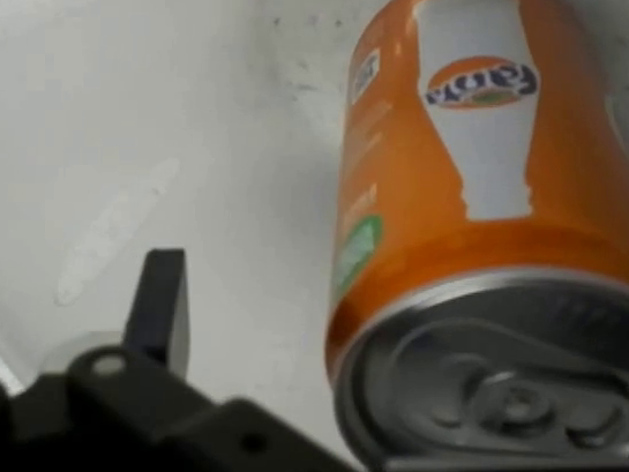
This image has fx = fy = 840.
**Give a pixel on a can, and its distance along the optical axis in inches. (Use "missing" if it's out of view.)**
(489, 135), 5.5 in

**When you look at this picture and think about how far things are from the camera, which would you say is nearer, the point at (616, 284) or the point at (197, 49)?**
The point at (616, 284).

